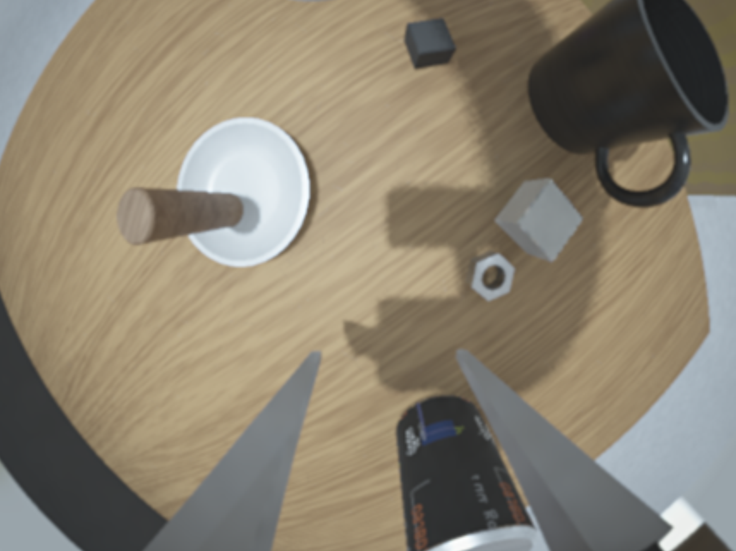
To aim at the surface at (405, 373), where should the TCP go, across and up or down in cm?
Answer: That's 1.5 centimetres right and 4.3 centimetres down.
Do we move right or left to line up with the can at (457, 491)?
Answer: Right, I think.
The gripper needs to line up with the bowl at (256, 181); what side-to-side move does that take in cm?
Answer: Looks like 7.9 centimetres left.
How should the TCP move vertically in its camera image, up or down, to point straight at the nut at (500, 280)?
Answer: Up, in its own frame.
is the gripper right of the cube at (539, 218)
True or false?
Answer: False.
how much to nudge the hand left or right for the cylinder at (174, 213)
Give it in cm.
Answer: Roughly 8.8 centimetres left for the cylinder at (174, 213).
